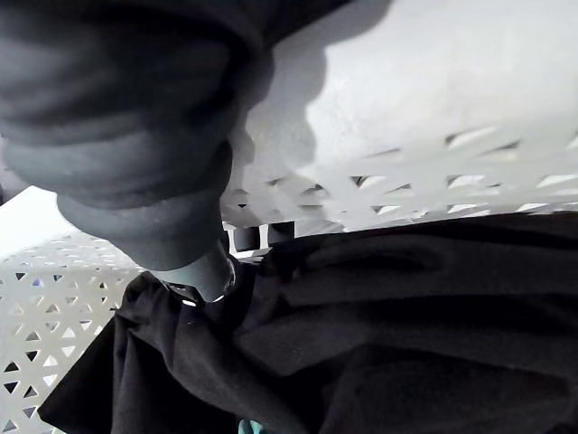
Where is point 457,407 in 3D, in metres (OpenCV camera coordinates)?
(0.061, 0.062, 0.094)

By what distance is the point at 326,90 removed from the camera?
0.058 metres

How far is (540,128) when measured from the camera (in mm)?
62

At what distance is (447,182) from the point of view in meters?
0.086

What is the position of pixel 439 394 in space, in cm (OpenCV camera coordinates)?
(5.5, 5.8, 9.4)

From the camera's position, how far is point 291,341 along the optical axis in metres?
0.110

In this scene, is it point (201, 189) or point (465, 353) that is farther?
point (465, 353)

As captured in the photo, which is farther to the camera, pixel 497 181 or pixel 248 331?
pixel 248 331

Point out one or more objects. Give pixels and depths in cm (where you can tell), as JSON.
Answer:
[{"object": "black garment", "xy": [407, 306]}, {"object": "basket wall", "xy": [433, 89], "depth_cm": 5.6}]

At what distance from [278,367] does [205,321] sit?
3.7 centimetres

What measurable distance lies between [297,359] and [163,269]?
0.064 m

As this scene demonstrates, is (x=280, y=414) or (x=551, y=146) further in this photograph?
(x=280, y=414)

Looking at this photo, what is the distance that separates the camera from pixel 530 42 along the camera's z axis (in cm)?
4.5

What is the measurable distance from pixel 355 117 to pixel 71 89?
54 millimetres

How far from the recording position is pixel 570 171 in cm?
8.0

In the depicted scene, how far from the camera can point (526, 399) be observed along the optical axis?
0.093 m

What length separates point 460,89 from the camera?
2.16 inches
